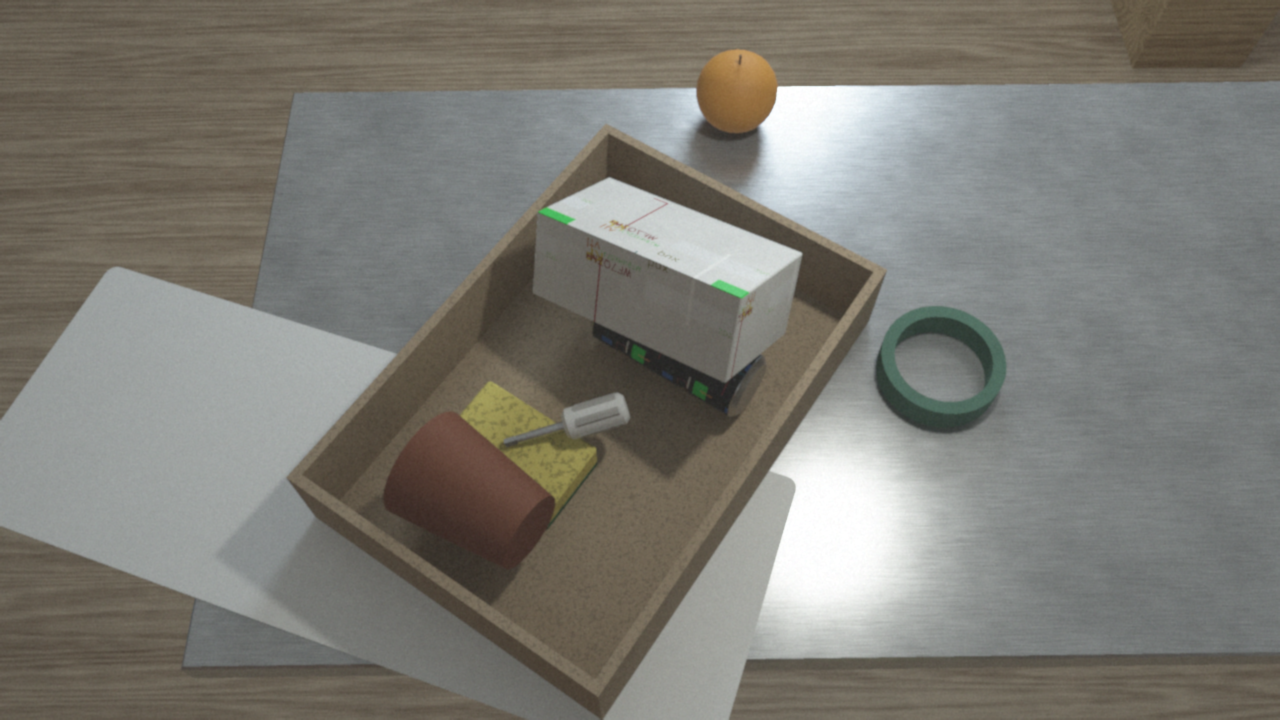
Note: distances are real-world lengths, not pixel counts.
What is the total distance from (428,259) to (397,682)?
884mm

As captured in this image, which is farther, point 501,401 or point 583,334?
point 583,334

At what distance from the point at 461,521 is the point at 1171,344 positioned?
0.583 m

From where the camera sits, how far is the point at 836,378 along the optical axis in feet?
2.782

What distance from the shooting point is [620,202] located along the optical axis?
79.0 centimetres

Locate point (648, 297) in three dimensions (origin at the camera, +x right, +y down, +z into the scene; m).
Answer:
(0.006, -0.043, 0.736)

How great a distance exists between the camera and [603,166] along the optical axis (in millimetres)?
899

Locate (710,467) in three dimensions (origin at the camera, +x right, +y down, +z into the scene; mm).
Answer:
(53, 81, 806)

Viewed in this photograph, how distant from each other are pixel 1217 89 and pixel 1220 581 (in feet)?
1.599

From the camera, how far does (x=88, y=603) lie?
1.625 metres

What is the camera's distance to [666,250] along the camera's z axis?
2.408 ft

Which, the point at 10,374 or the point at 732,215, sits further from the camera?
the point at 10,374

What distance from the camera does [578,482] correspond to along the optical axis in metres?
0.787

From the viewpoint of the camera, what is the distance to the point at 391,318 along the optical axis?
0.877 meters

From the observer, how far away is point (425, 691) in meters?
1.560

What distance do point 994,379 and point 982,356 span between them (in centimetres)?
3.4

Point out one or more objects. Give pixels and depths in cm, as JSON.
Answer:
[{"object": "cup", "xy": [468, 492], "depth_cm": 69.6}, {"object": "box", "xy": [665, 276], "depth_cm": 71.9}]

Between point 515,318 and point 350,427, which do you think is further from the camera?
point 515,318
